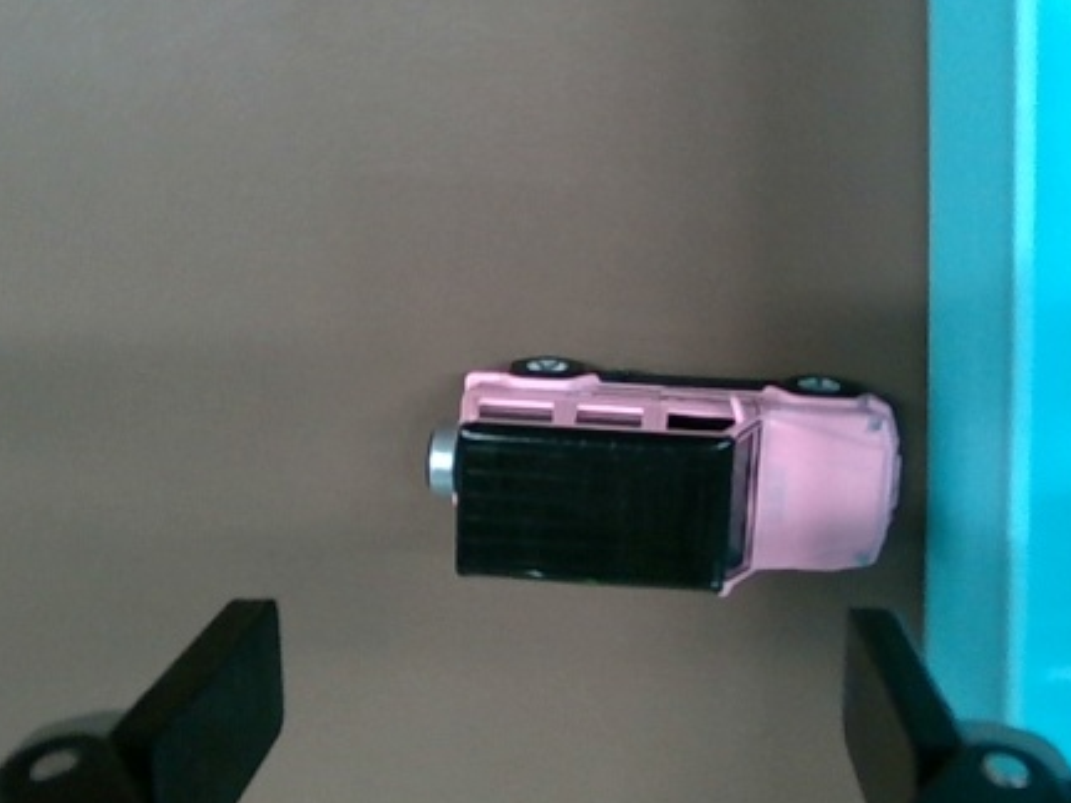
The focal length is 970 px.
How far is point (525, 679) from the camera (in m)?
0.272
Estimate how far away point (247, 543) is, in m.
0.271
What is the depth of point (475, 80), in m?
0.254
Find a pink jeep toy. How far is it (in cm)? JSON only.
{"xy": [582, 476], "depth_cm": 22.5}
